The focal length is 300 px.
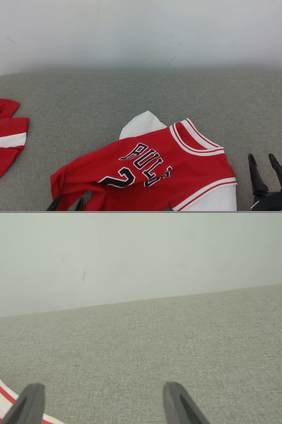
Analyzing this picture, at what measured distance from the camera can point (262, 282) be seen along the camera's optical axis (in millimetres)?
550

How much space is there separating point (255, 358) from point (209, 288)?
314 mm

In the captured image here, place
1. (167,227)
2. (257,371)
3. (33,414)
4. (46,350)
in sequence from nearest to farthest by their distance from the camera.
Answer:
(33,414)
(257,371)
(46,350)
(167,227)

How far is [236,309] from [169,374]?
0.466ft

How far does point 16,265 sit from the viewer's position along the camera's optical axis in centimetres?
53.5

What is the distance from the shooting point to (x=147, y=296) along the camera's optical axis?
560mm

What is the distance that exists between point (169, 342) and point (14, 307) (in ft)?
1.288

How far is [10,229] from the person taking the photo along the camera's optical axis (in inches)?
20.00

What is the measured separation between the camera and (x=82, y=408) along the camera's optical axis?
0.216 meters

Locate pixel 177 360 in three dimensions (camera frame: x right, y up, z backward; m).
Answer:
(0.032, -0.037, -0.260)

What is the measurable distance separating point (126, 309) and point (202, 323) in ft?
0.329

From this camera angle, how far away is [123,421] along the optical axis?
20.2 centimetres

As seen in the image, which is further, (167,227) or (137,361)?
(167,227)

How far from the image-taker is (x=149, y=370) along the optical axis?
9.84 inches

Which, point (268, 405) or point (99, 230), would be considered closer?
point (268, 405)

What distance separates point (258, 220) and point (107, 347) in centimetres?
35.6

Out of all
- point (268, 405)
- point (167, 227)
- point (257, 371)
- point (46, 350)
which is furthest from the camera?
point (167, 227)

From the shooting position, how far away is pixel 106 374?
25.0cm

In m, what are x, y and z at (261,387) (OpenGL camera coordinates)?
(0.088, -0.051, -0.222)

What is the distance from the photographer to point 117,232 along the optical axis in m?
0.513

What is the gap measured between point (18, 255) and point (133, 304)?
26.0 centimetres

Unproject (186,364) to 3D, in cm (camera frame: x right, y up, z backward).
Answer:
(3.9, -3.9, -25.4)

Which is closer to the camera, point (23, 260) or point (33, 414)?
point (33, 414)
